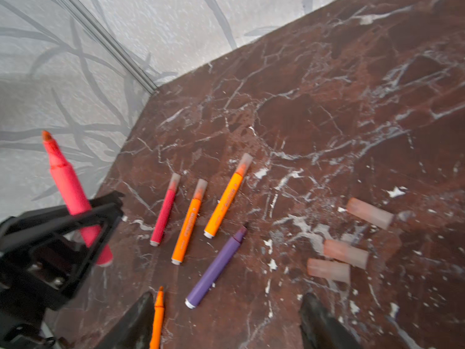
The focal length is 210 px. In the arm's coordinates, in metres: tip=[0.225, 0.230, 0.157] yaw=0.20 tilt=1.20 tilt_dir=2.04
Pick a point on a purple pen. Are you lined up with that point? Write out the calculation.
Purple pen: at (198, 292)
Where the gripper would land, going straight down: (313, 327)
Gap right in the image ≈ -0.127 m
Gap up in the image ≈ 0.040 m
Image right, in the arm's axes = (cos(yaw), sin(yaw)) = (cos(0.20), sin(0.20)) = (0.980, 0.199)
Image up, in the arm's axes = (-sin(yaw), cos(yaw)) = (-0.199, 0.980)
Move = gap right × image right + gap up × image up = -0.127 × (0.980, 0.199) + 0.040 × (-0.199, 0.980) = (-0.132, 0.014) m
New position = tip + move = (0.225, 0.230) + (-0.132, 0.014) = (0.093, 0.244) m
Distance to move = √((-0.132)² + 0.014²) = 0.133 m
Lined up (within 0.02 m)? 0.133 ≥ 0.02, so no
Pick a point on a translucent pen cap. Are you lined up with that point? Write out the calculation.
Translucent pen cap: at (245, 160)
Where the gripper would land, going straight down: (313, 327)
Gap right in the image ≈ -0.045 m
Gap up in the image ≈ 0.208 m
Image right, in the arm's axes = (cos(yaw), sin(yaw)) = (cos(0.20), sin(0.20)) = (0.980, 0.199)
Image up, in the arm's axes = (-sin(yaw), cos(yaw)) = (-0.199, 0.980)
Move = gap right × image right + gap up × image up = -0.045 × (0.980, 0.199) + 0.208 × (-0.199, 0.980) = (-0.085, 0.195) m
New position = tip + move = (0.225, 0.230) + (-0.085, 0.195) = (0.140, 0.425) m
Distance to move = √((-0.085)² + 0.195²) = 0.213 m
Lined up (within 0.02 m)? 0.213 ≥ 0.02, so no
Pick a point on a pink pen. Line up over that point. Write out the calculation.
Pink pen: at (169, 198)
Where the gripper would land, going straight down: (313, 327)
Gap right in the image ≈ -0.208 m
Gap up in the image ≈ 0.200 m
Image right, in the arm's axes = (cos(yaw), sin(yaw)) = (cos(0.20), sin(0.20)) = (0.980, 0.199)
Image up, in the arm's axes = (-sin(yaw), cos(yaw)) = (-0.199, 0.980)
Move = gap right × image right + gap up × image up = -0.208 × (0.980, 0.199) + 0.200 × (-0.199, 0.980) = (-0.244, 0.155) m
New position = tip + move = (0.225, 0.230) + (-0.244, 0.155) = (-0.019, 0.385) m
Distance to move = √((-0.244)² + 0.155²) = 0.289 m
Already lined up (within 0.02 m)? 0.289 ≥ 0.02, so no
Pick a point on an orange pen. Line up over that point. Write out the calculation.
Orange pen: at (235, 182)
Where the gripper would land, going straight down: (313, 327)
Gap right in the image ≈ -0.065 m
Gap up in the image ≈ 0.175 m
Image right, in the arm's axes = (cos(yaw), sin(yaw)) = (cos(0.20), sin(0.20)) = (0.980, 0.199)
Image up, in the arm's axes = (-sin(yaw), cos(yaw)) = (-0.199, 0.980)
Move = gap right × image right + gap up × image up = -0.065 × (0.980, 0.199) + 0.175 × (-0.199, 0.980) = (-0.099, 0.159) m
New position = tip + move = (0.225, 0.230) + (-0.099, 0.159) = (0.126, 0.389) m
Distance to move = √((-0.099)² + 0.159²) = 0.187 m
Already lined up (within 0.02 m)? 0.187 ≥ 0.02, so no
